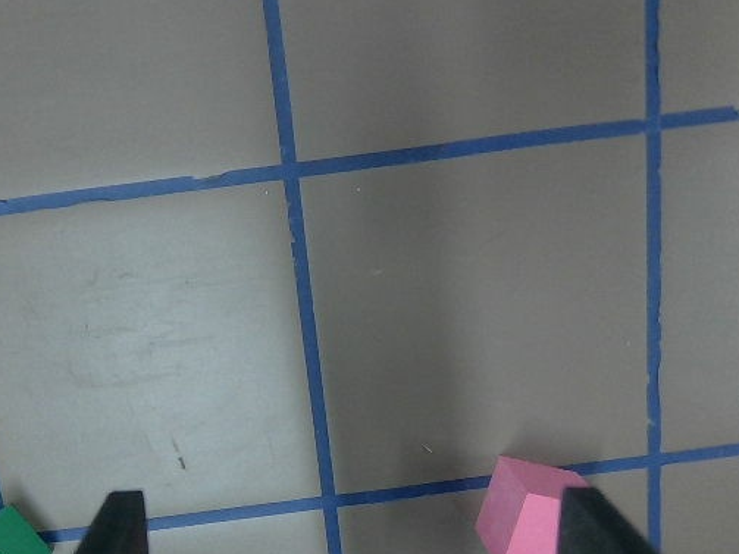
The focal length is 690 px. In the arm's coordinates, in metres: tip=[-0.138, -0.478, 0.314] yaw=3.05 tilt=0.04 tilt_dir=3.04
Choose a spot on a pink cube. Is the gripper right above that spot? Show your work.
Pink cube: at (517, 520)
Where the gripper would land: (311, 296)
Gap right in the image ≈ 0.128 m
Gap up in the image ≈ -0.141 m
Image right, in the arm's axes = (cos(yaw), sin(yaw)) = (cos(3.05), sin(3.05)) = (-0.996, 0.091)
Image up, in the arm's axes = (-sin(yaw), cos(yaw)) = (-0.091, -0.996)
Move = gap right × image right + gap up × image up = 0.128 × (-0.996, 0.091) + (-0.141) × (-0.091, -0.996) = (-0.115, 0.152) m
New position = tip + move = (-0.138, -0.478) + (-0.115, 0.152) = (-0.253, -0.326) m
Length of the move = √((-0.115)² + 0.152²) = 0.191 m
Lined up (within 0.02 m)? 0.191 ≥ 0.02, so no
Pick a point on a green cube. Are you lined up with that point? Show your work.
Green cube: at (2, 550)
Where the gripper would land: (311, 296)
Gap right in the image ≈ -0.211 m
Gap up in the image ≈ -0.161 m
Image right, in the arm's axes = (cos(yaw), sin(yaw)) = (cos(3.05), sin(3.05)) = (-0.996, 0.091)
Image up, in the arm's axes = (-sin(yaw), cos(yaw)) = (-0.091, -0.996)
Move = gap right × image right + gap up × image up = -0.211 × (-0.996, 0.091) + (-0.161) × (-0.091, -0.996) = (0.225, 0.141) m
New position = tip + move = (-0.138, -0.478) + (0.225, 0.141) = (0.087, -0.337) m
Length of the move = √(0.225² + 0.141²) = 0.266 m
Lined up (within 0.02 m)? 0.266 ≥ 0.02, so no
